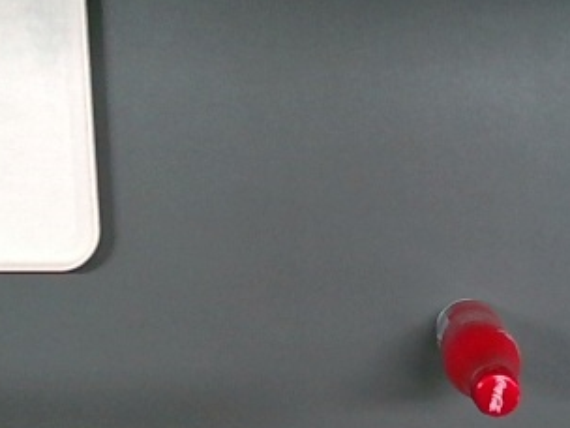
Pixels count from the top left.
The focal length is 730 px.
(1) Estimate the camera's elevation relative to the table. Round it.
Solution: 61 centimeters.
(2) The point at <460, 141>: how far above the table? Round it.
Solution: 0 centimeters.
